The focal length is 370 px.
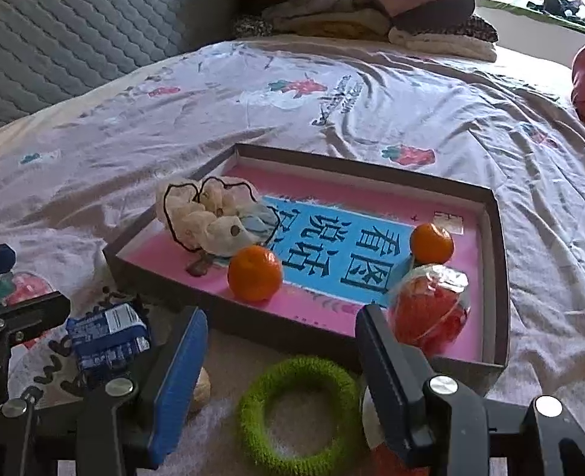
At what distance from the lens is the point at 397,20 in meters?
1.053

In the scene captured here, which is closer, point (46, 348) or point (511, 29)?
point (46, 348)

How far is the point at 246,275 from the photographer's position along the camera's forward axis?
25.6 centimetres

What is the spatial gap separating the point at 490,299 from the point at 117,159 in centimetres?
46.7

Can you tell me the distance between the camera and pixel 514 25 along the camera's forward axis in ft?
6.630

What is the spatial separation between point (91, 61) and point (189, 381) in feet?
3.161

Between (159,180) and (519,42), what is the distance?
282.9 cm

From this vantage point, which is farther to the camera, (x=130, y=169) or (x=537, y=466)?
(x=130, y=169)

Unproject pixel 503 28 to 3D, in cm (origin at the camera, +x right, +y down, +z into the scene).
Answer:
(156.4, -150.9, 207.3)

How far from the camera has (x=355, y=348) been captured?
8.25 inches

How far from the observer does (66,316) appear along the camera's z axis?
0.543 feet

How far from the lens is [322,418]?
7.63 inches

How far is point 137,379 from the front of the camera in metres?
0.081

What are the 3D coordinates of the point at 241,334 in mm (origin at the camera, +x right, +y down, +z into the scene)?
(-35, 66, 246)

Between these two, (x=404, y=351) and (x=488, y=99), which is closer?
(x=404, y=351)

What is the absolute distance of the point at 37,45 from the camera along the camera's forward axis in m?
0.614

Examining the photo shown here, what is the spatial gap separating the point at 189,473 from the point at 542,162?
558 millimetres
